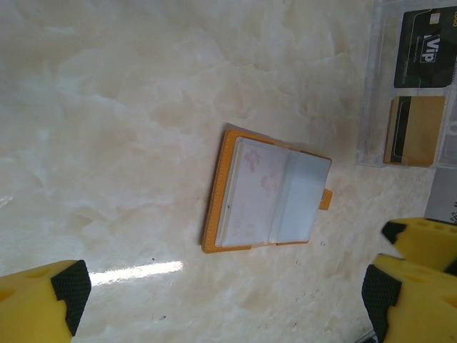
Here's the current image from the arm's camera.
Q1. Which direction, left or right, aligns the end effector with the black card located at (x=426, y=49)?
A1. right

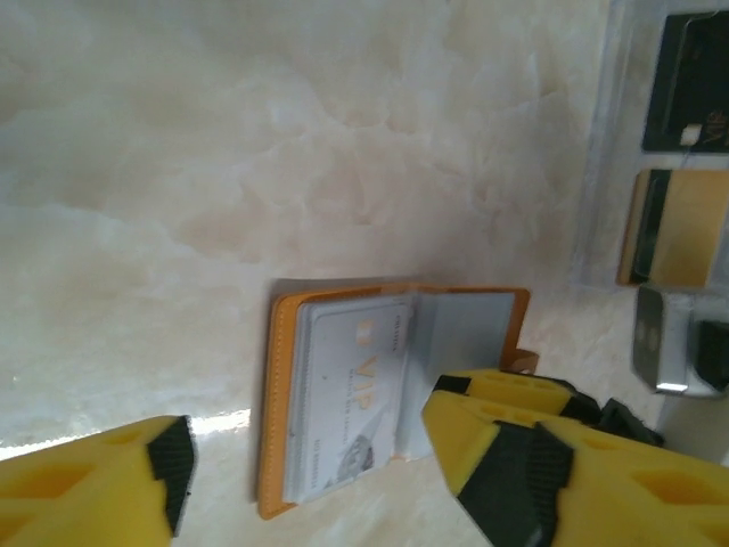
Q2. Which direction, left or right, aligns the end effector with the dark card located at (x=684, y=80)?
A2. right

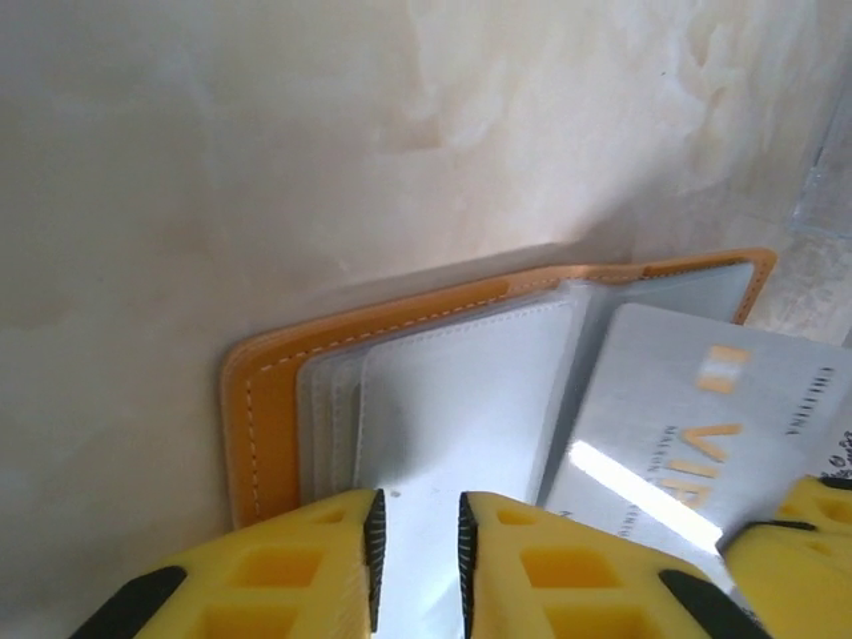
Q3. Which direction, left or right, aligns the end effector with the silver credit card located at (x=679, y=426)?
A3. right

